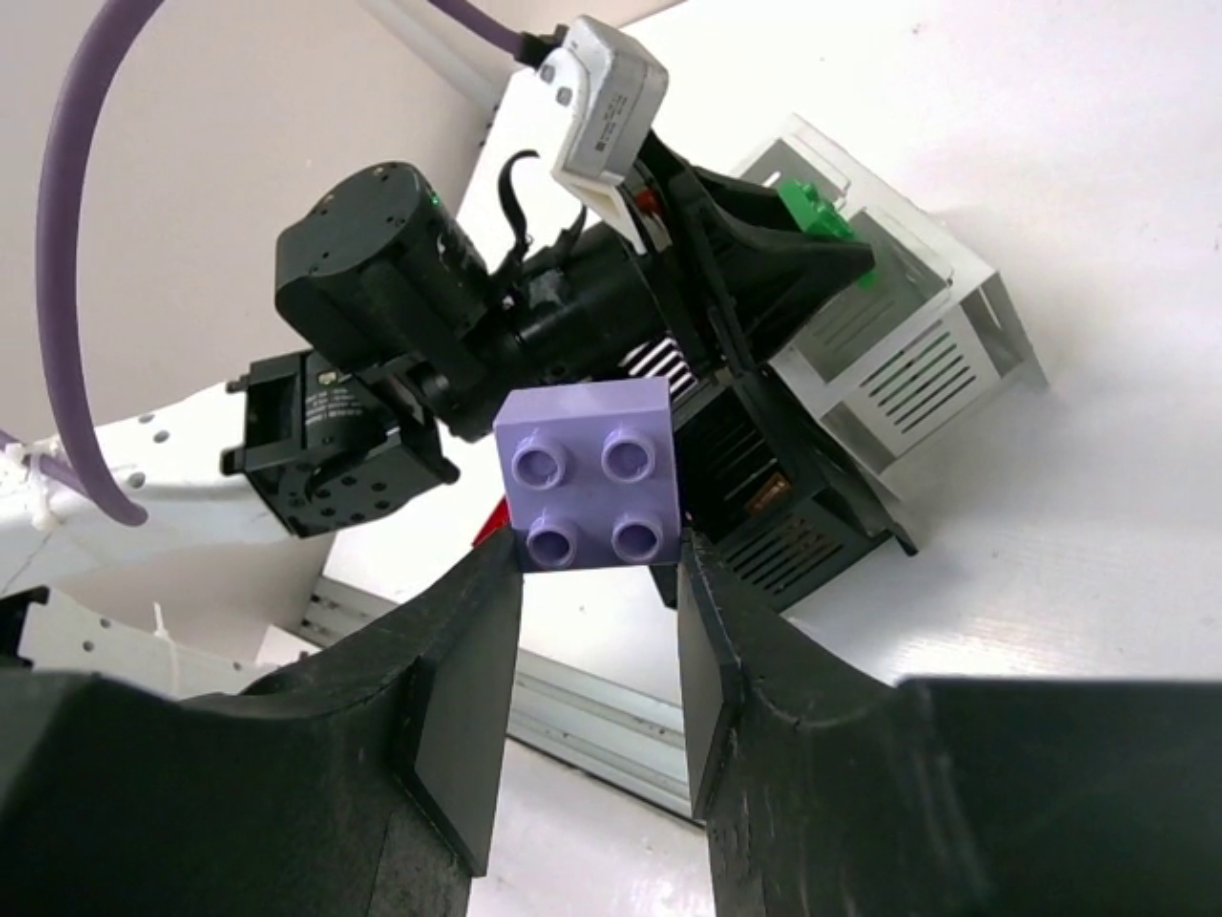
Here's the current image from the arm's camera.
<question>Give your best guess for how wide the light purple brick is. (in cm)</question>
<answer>3.1 cm</answer>
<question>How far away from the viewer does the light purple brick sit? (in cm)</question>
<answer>13.6 cm</answer>
